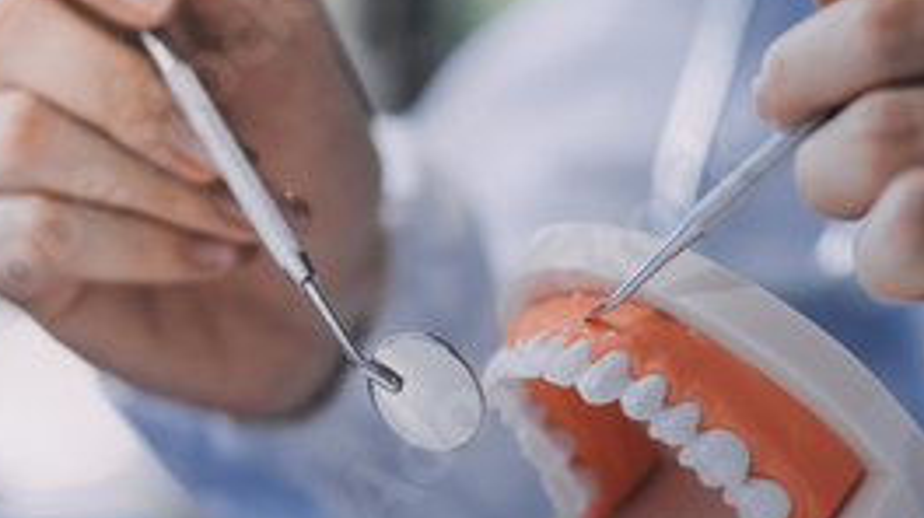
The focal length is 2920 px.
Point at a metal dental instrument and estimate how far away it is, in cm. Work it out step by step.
Position in the image: (404, 358)
Edges: (141, 33), (463, 446)
Apparent span = √((463 − 141)² + (446 − 33)²) = 524 px
Real span ≈ 9.7 cm
Depth = focal length × real span / apparent span = 2920 × 9.7 / 524 = 54.1 cm
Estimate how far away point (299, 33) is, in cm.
60.6
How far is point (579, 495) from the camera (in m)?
0.55
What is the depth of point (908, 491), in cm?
50.9
